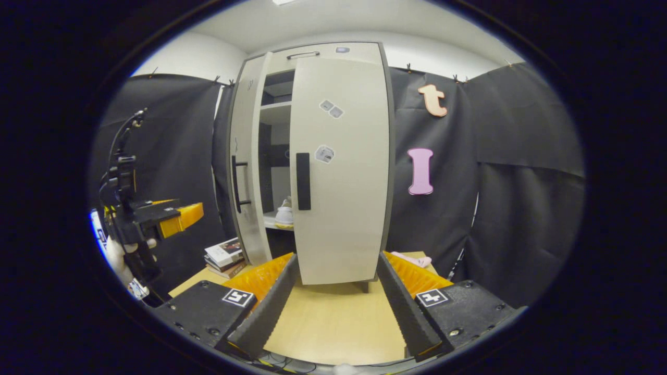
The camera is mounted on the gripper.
Distance of the white shoe at (285, 214) relative to the spot at (299, 134), in centimeters? Tell me briefly.
Looks like 26.2 centimeters.
Find the depth of the spot at (226, 273). [centimeters] Tell me briefly.
53.3 centimeters from the camera.
What distance separates the white shoe at (285, 214) from the camera, in centimeters? Tell me briefly.
The camera is 47.5 centimeters from the white shoe at (285, 214).
Need to know the nearer one: the spot at (299, 134) or the spot at (343, 275). Tell me briefly.
Closer: the spot at (299, 134)
Say whether the spot at (412, 84) is located less than 130 centimeters from the camera that shot this.
yep
Compare the depth of the spot at (282, 70) and the spot at (281, 120); which is closer to the camera? Tell me briefly.
That would be the spot at (282, 70).
How far away from the viewer does the spot at (430, 292) sit, in centimeters? Tell me briefly.
Its depth is about 6.6 centimeters.
